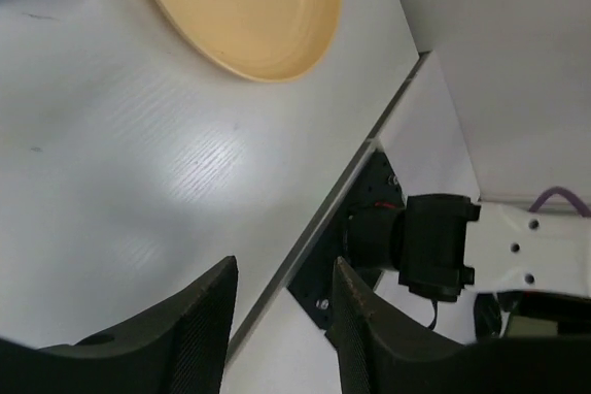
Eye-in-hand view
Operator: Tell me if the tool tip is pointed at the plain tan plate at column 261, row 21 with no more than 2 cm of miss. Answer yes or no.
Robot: No
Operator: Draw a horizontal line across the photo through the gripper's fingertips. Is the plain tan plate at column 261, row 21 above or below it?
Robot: Above
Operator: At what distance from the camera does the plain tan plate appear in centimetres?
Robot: 32 cm
